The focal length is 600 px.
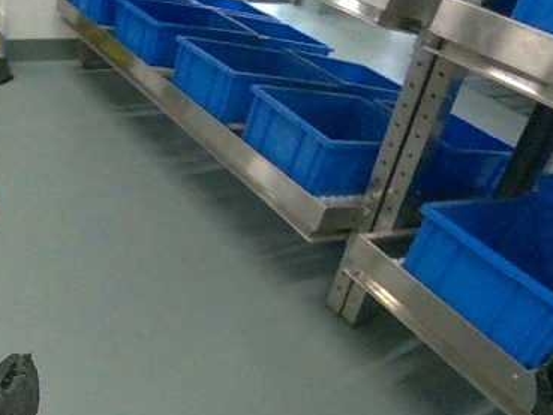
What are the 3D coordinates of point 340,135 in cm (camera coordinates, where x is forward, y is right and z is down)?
(214.3, 22.0, -24.9)

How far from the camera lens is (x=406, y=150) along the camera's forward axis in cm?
153.5

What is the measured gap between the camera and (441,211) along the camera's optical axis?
1390 millimetres

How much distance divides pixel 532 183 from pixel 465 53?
94.7cm

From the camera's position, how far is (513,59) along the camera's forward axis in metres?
1.127

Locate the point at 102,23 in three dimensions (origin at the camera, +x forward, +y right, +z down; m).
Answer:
(2.586, -0.762, -0.807)

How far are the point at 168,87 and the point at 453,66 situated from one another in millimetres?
1085

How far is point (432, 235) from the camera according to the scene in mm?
1356

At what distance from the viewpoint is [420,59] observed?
4.623ft

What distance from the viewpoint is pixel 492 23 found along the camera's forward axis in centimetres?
115.5

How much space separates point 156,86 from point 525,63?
1.418 meters

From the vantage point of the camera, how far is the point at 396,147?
1555 mm

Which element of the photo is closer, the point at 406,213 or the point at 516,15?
the point at 516,15

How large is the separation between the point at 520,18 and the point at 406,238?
632mm

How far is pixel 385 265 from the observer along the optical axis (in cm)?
145.0

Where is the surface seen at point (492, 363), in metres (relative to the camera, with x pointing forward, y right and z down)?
(1.255, 0.433, 0.317)

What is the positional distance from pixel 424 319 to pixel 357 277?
0.214 meters

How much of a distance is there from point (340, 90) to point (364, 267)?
891 millimetres

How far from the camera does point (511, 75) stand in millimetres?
1145

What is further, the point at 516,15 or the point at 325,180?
the point at 325,180
